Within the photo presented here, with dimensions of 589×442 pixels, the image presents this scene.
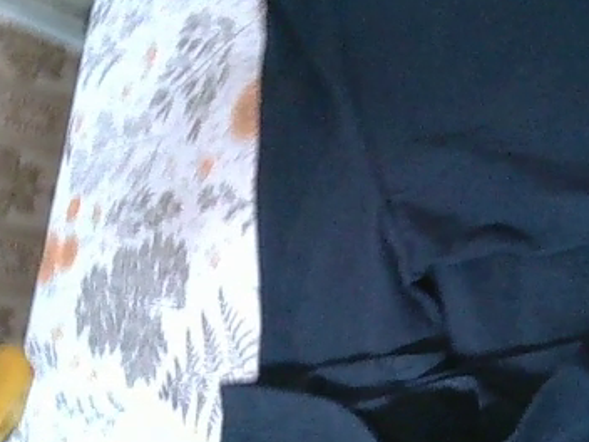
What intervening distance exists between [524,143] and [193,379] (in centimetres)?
24.8

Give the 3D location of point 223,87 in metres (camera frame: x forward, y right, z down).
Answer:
(0.444, -0.045, -0.087)

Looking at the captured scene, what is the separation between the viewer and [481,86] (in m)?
0.273

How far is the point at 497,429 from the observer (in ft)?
0.710

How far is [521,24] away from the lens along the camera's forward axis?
0.869ft

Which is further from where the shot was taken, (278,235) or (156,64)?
(156,64)

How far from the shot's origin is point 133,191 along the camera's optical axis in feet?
1.665

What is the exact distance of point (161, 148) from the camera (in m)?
0.489

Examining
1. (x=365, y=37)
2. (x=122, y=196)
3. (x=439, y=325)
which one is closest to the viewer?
(x=439, y=325)

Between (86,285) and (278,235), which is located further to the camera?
(86,285)

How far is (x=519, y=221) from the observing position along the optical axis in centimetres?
24.2

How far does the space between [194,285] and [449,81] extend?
0.213m

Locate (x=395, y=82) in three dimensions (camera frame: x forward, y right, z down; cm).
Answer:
(31.0, 4.8, -6.5)

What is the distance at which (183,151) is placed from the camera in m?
0.465

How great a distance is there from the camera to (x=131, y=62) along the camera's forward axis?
1.824 ft

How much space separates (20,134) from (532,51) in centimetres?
55.7

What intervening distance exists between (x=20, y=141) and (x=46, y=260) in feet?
0.484
